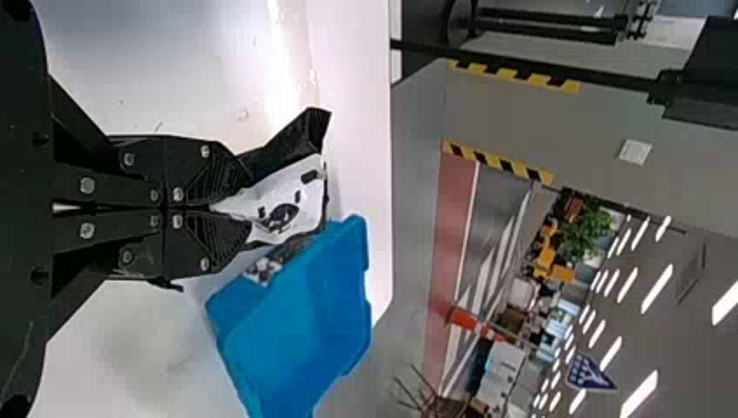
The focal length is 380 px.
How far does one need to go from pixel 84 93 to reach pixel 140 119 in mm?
42

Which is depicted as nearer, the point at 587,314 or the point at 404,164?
the point at 404,164

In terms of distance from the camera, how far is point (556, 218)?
9.709 meters

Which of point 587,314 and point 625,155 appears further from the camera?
point 587,314

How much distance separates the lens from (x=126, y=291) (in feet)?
1.119

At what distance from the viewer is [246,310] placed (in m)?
0.384

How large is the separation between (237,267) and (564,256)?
10.752m

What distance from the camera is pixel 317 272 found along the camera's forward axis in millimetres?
595

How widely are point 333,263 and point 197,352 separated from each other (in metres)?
0.218

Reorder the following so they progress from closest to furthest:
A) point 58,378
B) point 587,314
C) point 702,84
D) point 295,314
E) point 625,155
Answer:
point 58,378
point 295,314
point 702,84
point 625,155
point 587,314

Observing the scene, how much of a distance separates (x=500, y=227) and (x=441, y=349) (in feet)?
6.469

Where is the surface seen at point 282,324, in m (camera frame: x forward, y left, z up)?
(0.565, 0.130, -0.177)

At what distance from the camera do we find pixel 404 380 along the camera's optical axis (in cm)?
425.5

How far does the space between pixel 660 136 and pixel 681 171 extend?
0.224m

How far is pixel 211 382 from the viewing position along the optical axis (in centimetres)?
47.3

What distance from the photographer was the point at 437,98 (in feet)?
8.163

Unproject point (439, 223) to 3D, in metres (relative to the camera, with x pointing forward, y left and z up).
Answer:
(3.421, -0.634, -0.148)

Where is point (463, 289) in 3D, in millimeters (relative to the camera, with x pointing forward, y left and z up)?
(5162, -1293, -1132)

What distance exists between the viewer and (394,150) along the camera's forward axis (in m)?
2.275

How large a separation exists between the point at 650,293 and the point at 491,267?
270.9cm

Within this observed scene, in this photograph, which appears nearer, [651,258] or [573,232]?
[651,258]

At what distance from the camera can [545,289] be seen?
935.5cm

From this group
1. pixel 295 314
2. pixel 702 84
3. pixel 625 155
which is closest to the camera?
pixel 295 314
